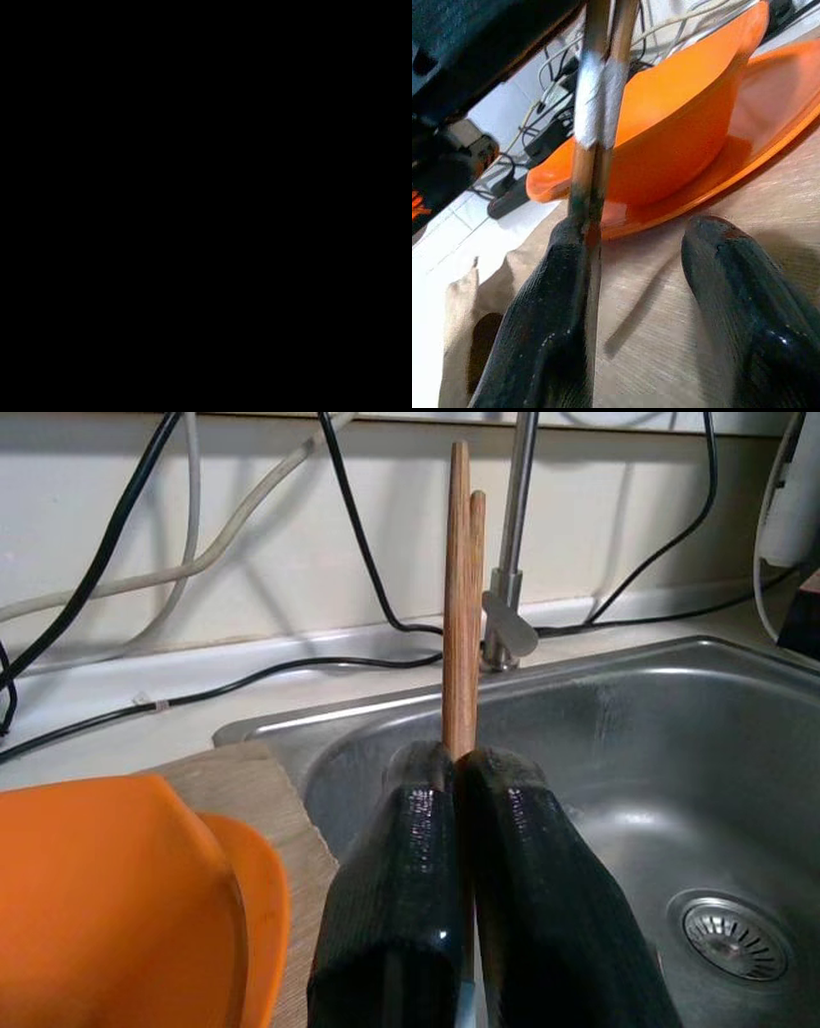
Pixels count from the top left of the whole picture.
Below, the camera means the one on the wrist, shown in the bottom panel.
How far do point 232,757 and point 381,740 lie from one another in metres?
0.12

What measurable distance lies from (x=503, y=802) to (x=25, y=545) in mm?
383

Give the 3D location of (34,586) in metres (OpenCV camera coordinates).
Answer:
(-0.252, -0.092, 0.339)

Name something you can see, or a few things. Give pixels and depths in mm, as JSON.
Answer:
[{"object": "sticks", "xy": [460, 606], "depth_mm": 123}]

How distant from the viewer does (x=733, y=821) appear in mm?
537

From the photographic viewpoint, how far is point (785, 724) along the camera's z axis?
0.48m

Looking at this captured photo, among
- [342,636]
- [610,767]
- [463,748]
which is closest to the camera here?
[463,748]

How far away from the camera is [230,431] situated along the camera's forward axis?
0.35 metres

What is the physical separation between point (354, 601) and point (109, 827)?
12.09 inches

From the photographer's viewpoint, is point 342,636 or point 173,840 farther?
point 342,636

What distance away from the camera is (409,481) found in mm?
436

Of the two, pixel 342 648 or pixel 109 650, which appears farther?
pixel 342 648

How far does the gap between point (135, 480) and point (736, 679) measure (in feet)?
1.72

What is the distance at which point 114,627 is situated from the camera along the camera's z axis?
1.254 ft

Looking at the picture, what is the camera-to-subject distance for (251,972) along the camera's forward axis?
192 mm

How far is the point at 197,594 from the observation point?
1.314ft

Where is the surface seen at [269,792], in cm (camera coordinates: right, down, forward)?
(-8.4, 3.9, 29.8)

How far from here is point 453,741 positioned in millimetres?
114
